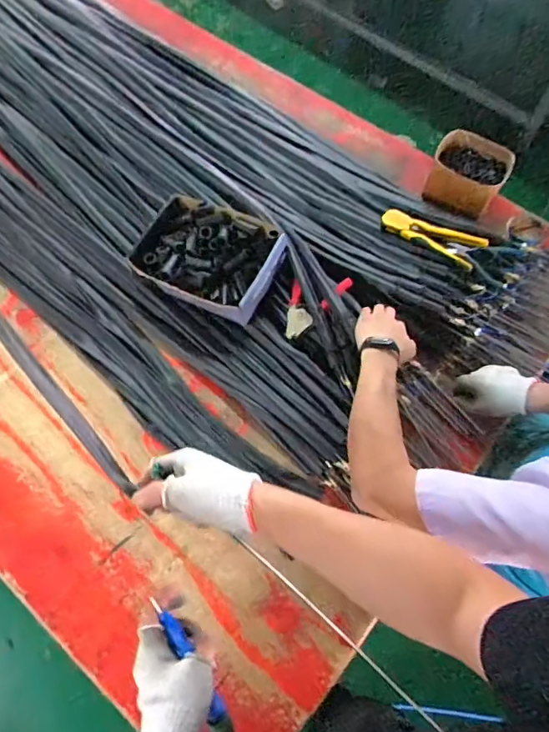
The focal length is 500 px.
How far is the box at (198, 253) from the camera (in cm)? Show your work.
Edges: (147, 228), (271, 283)
True span parallel to the image plane ≈ 26.3 cm
Span in the image = √((271 − 147)² + (283 − 228)²) = 136 px
Distance from the camera = focal length × true span ÷ span in the image = 500 × 26.3 ÷ 136 = 96.7 cm
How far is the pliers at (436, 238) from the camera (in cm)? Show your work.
Edges: (380, 218), (472, 264)
True span parallel to the image plane ≈ 20.0 cm
Span in the image = √((472 − 380)² + (264 − 218)²) = 103 px
Distance from the camera = focal length × true span ÷ span in the image = 500 × 20.0 ÷ 103 = 97.1 cm
